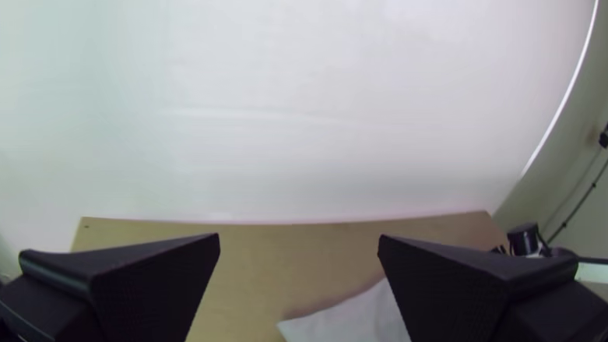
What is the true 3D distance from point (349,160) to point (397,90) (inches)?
6.6

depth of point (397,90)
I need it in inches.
17.9

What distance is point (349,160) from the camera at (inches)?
21.0

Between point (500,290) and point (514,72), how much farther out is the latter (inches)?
17.6

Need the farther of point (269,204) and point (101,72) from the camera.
point (269,204)

